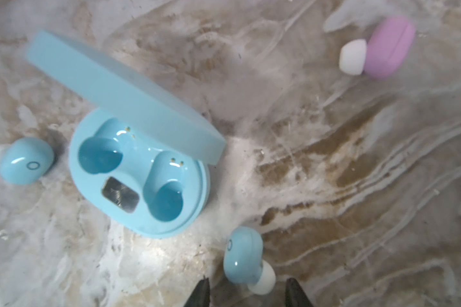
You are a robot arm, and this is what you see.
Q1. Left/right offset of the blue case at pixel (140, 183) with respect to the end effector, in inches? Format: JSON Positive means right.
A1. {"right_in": -1.6}

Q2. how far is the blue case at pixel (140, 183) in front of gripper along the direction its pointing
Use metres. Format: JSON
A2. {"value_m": 0.012}

